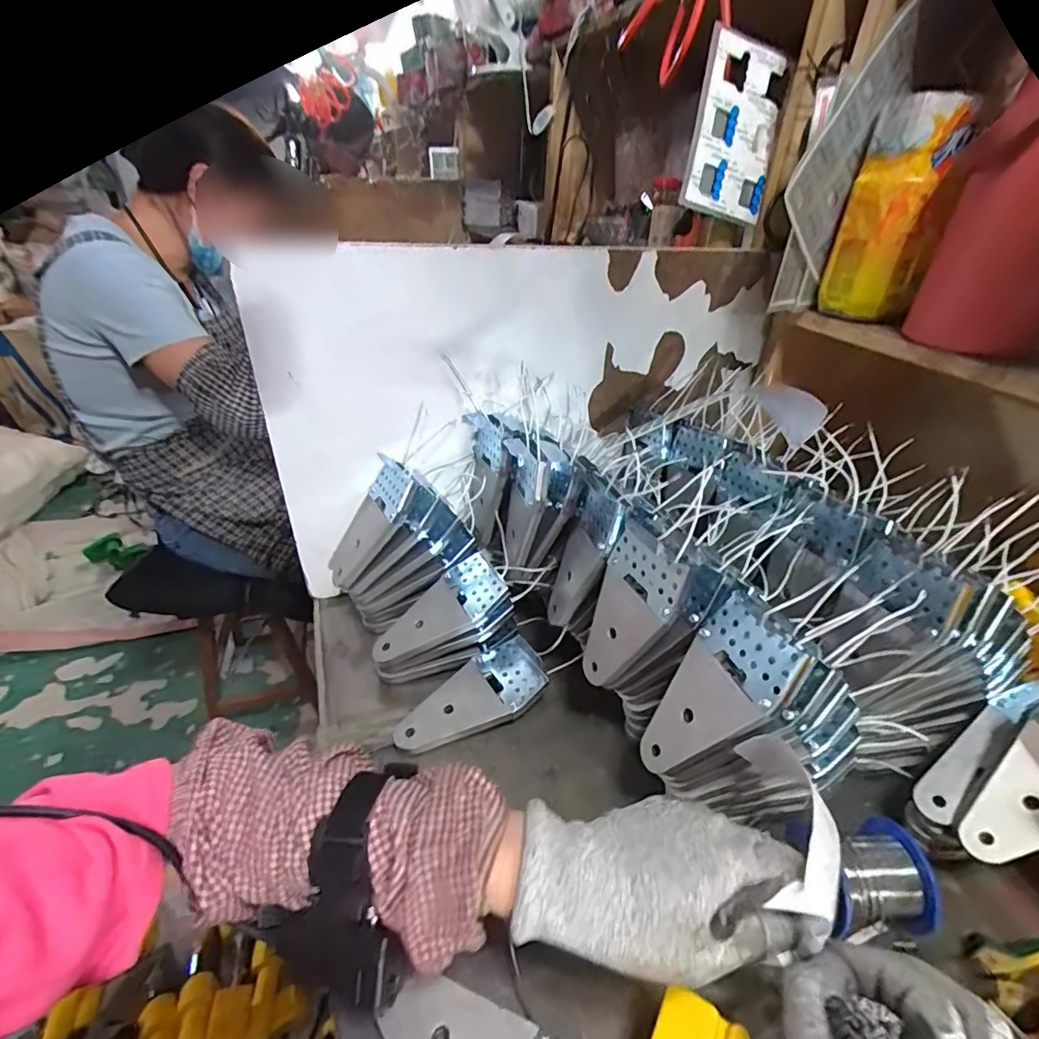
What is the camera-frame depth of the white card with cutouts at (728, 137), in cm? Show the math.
Edge pixels: (754, 40), (715, 218)
Physical size parallel to the image plane ≈ 18.8 cm
Size in pixels = √((754 − 715)² + (218 − 40)²) = 182 px
Focal length ≈ 500 px
Depth = focal length × physical size ÷ size in pixels = 500 × 18.8 ÷ 182 = 51.6 cm
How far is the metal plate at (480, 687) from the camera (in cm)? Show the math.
Edge pixels: (402, 750), (528, 643)
Physical size parallel to the image plane ≈ 15.0 cm
Size in pixels = √((528 − 402)² + (750 − 643)²) = 165 px
Depth = focal length × physical size ÷ size in pixels = 500 × 15.0 ÷ 165 = 45.5 cm
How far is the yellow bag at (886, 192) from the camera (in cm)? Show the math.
Edge pixels: (943, 91), (856, 321)
Physical size parallel to the image plane ≈ 21.6 cm
Size in pixels = √((943 − 856)² + (321 − 91)²) = 246 px
Depth = focal length × physical size ÷ size in pixels = 500 × 21.6 ÷ 246 = 43.9 cm
